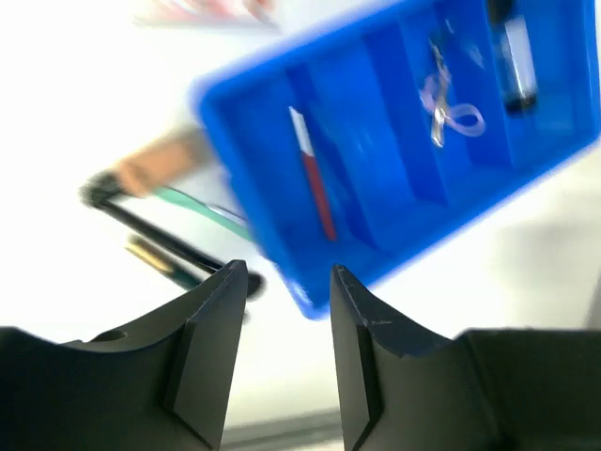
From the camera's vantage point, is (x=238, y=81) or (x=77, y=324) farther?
(x=77, y=324)

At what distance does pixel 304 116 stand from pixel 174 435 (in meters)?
0.30

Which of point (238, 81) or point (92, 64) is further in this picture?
point (92, 64)

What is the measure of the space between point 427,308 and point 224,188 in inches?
11.34

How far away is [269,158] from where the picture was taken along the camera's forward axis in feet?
1.10

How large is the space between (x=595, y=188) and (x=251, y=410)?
53.3 centimetres

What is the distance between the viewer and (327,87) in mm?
336

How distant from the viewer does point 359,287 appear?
11.4 centimetres

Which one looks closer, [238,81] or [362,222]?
[238,81]

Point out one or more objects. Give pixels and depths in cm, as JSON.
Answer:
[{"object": "pink stick", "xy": [314, 178], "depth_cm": 35.0}]

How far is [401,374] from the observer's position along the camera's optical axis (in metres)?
0.04

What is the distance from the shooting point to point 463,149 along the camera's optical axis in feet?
1.31

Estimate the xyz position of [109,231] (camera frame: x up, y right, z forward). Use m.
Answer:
(-0.002, -0.161, 0.309)

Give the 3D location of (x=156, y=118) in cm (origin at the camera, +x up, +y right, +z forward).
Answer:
(9.0, -11.8, 29.9)

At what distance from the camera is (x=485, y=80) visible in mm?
349

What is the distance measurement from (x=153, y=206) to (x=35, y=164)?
3.55 inches

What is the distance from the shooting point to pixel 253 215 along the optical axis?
0.878 feet

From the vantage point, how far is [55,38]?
0.26 m
